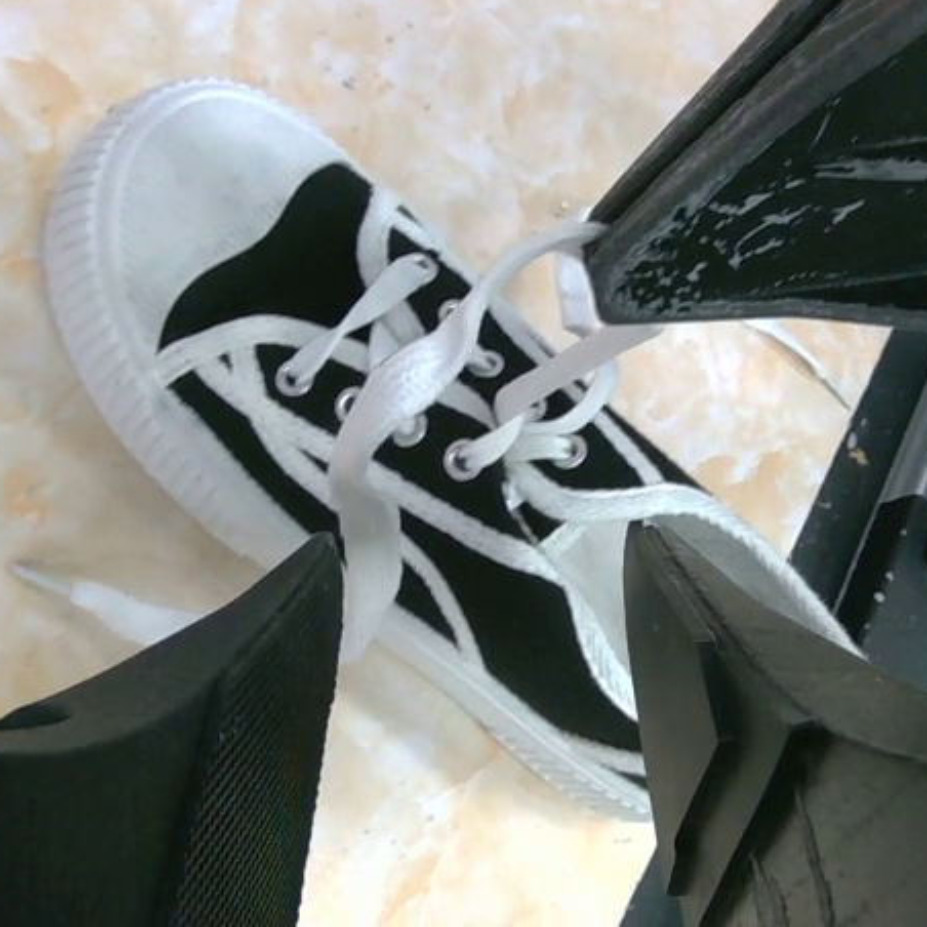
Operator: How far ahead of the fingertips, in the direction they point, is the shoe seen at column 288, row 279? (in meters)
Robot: ~0.086 m
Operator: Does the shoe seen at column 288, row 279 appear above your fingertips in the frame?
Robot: yes
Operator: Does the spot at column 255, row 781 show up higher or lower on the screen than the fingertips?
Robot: lower
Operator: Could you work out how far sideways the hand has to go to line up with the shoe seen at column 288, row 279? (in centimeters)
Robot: left by 5.0 cm
